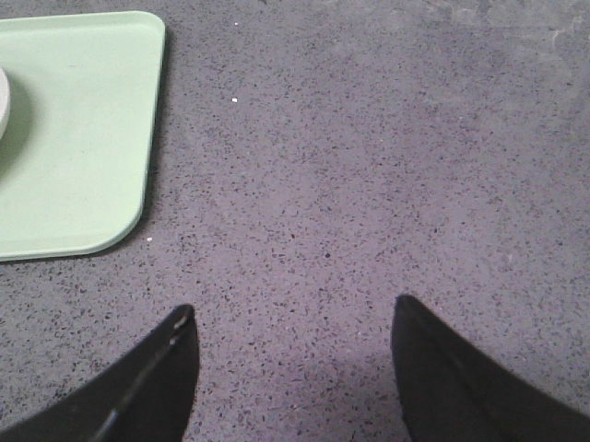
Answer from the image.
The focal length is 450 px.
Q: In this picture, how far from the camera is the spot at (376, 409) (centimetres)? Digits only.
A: 24
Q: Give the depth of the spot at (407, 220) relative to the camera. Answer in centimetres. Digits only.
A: 30
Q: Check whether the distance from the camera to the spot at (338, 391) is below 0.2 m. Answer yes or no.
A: no
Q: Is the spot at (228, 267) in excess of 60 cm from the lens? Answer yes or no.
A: no
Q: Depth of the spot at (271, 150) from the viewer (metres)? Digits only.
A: 0.34
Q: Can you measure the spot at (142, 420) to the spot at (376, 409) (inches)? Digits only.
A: 7
